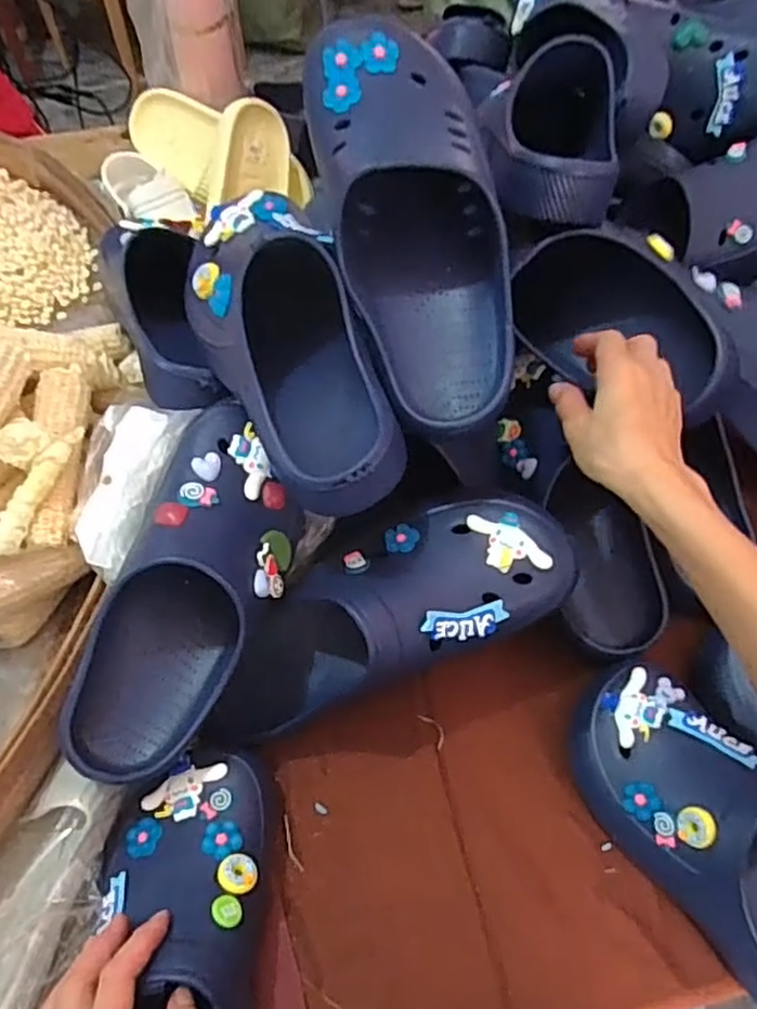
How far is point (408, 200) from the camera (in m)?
0.422
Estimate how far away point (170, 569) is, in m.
0.421
